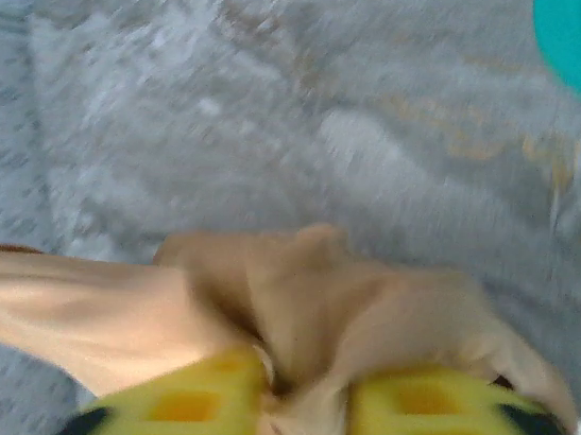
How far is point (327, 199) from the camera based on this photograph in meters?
0.31

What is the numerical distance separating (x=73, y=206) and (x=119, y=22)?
0.935 feet

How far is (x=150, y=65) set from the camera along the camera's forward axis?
45.1cm

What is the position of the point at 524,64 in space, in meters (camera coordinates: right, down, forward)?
(0.125, -0.082, 0.216)

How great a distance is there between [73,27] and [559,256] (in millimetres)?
630

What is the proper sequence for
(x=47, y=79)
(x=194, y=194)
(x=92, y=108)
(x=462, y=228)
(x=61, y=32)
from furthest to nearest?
(x=47, y=79), (x=61, y=32), (x=92, y=108), (x=194, y=194), (x=462, y=228)

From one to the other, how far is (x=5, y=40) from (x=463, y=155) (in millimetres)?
812

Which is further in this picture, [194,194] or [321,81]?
[194,194]

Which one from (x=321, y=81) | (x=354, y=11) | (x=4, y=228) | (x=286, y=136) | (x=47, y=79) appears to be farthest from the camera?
(x=4, y=228)

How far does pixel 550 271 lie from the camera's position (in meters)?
0.22

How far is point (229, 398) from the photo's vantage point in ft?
0.23

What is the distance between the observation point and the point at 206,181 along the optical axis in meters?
0.41

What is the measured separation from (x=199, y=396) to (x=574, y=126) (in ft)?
0.73

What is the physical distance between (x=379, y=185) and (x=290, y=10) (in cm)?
15.5

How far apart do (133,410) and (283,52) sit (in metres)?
0.31

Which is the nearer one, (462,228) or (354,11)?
(462,228)

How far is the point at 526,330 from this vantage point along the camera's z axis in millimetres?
231

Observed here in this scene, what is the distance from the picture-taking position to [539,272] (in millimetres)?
223

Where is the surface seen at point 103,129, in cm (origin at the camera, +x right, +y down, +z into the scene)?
(-24.3, -11.4, 53.8)

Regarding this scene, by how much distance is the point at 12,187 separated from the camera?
28.03 inches

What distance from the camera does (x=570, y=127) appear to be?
0.20 m

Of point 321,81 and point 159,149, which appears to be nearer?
point 321,81

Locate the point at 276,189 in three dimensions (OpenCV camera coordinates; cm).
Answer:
(-1.1, -2.4, 34.6)
